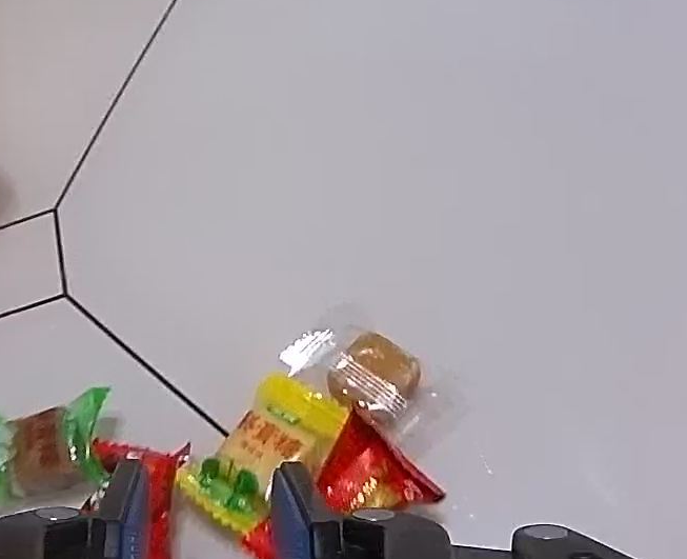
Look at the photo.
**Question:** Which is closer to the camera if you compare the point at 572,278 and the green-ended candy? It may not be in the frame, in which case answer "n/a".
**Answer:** green-ended candy

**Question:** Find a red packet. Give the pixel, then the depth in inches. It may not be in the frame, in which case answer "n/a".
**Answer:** 372,475, 7.6in

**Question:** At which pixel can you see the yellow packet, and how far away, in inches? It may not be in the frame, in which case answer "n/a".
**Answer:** 267,433, 8.2in

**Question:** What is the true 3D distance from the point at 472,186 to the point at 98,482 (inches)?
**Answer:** 6.4

